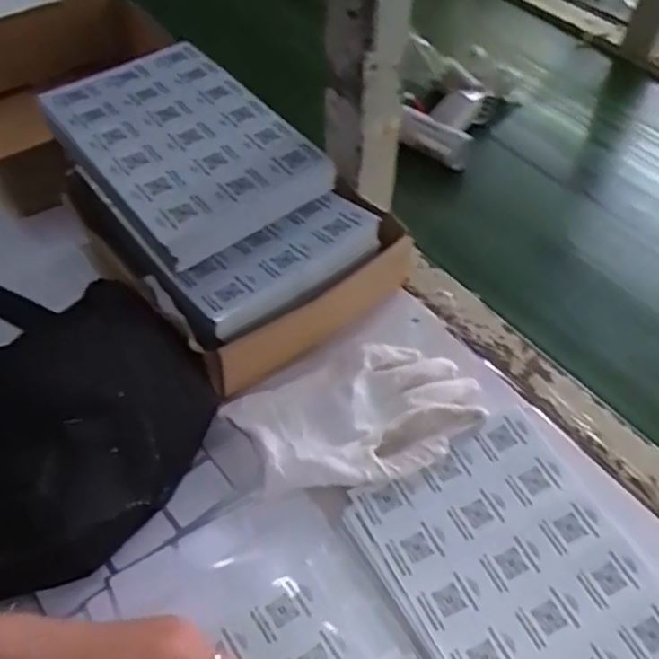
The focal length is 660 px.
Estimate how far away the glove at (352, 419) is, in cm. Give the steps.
Endpoints: (262, 480), (479, 386)
True size ≈ 15.9 cm
Apparent size = √((479 − 262)² + (480 − 386)²) = 236 px
Distance = focal length × true size ÷ apparent size = 660 × 15.9 ÷ 236 = 44.5 cm
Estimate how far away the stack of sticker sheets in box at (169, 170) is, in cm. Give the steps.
Endpoints: (40, 96), (334, 182)
True size ≈ 22.8 cm
Apparent size = √((334 − 40)² + (182 − 96)²) = 306 px
Distance = focal length × true size ÷ apparent size = 660 × 22.8 ÷ 306 = 49.2 cm
